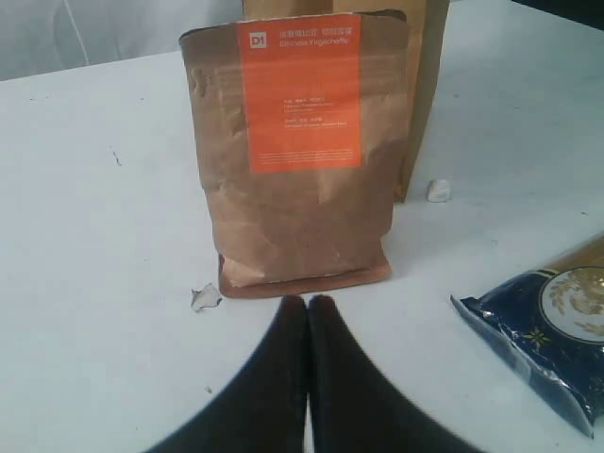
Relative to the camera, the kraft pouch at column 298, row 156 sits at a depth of 25.8 centimeters.
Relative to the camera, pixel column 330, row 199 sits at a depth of 27.5 centimeters.
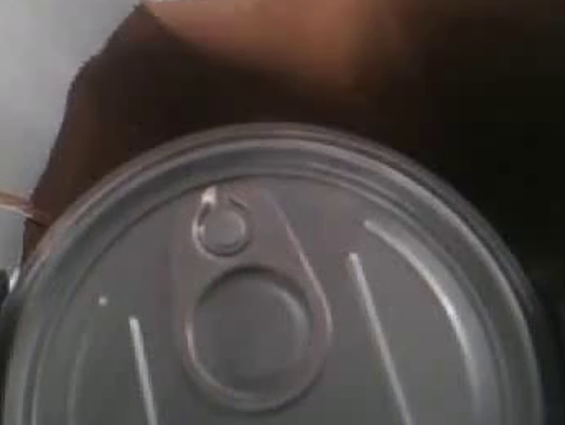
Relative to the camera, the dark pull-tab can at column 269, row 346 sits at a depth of 9.2 centimeters.
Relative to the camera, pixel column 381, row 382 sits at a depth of 8.9 centimeters.
